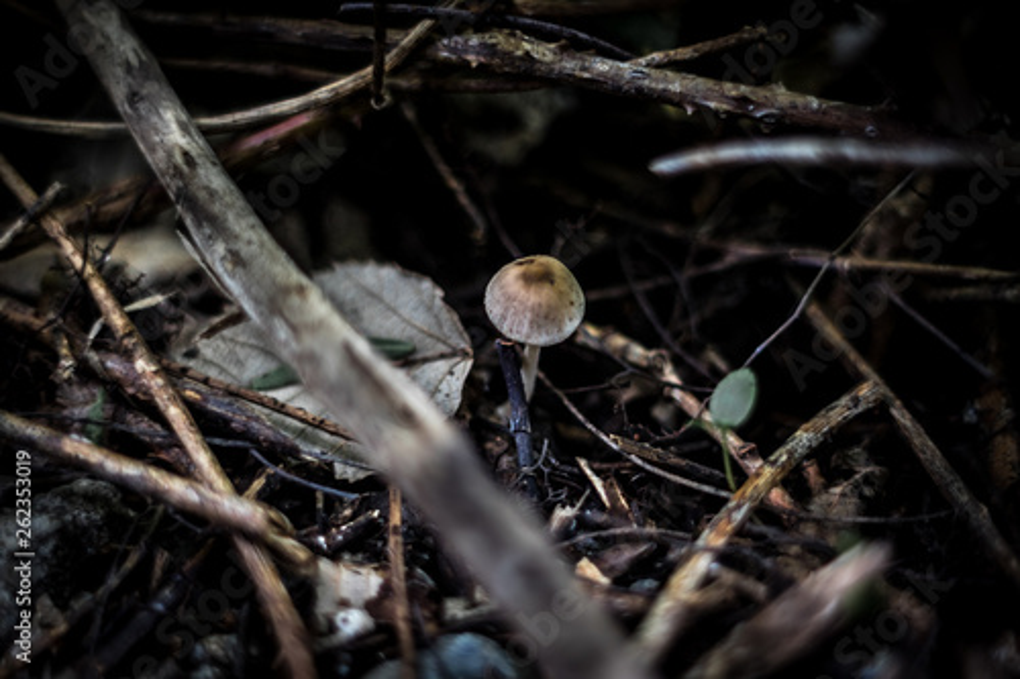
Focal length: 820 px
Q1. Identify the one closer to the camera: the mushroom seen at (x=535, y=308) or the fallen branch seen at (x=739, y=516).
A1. The fallen branch is nearer the lens.

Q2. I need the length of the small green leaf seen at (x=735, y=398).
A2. 1.1 cm end to end.

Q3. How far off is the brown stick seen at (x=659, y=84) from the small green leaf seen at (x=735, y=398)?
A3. Estimated: 6.4 cm.

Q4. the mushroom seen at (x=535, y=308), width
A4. About 1.9 cm, judging by the image.

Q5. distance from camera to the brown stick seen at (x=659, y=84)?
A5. The brown stick seen at (x=659, y=84) sits about 16.2 cm away.

